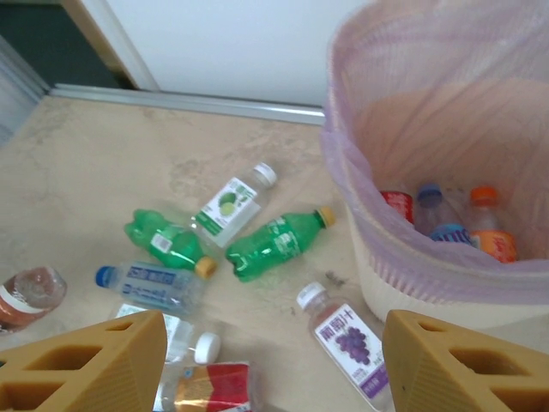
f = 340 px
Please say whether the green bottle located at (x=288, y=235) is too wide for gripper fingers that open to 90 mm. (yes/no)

No

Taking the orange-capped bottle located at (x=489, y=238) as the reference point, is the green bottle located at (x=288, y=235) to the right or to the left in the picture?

Left

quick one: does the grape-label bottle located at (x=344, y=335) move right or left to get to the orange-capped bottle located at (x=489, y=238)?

Right

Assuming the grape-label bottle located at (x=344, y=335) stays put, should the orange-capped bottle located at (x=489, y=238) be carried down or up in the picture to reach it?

Down

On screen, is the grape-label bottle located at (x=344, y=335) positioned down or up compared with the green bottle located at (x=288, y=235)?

Down

